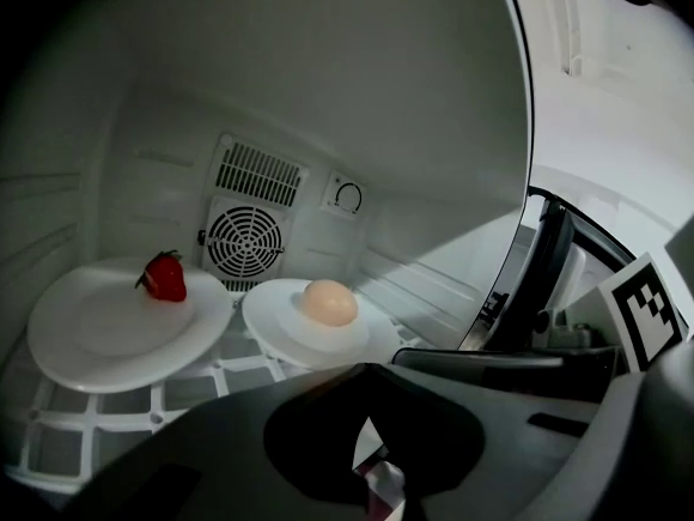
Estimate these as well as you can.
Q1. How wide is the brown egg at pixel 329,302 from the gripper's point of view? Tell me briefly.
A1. The brown egg at pixel 329,302 is approximately 0.055 m in width.

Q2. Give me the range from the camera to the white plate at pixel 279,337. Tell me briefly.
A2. The distance between the lens and the white plate at pixel 279,337 is 0.128 m.

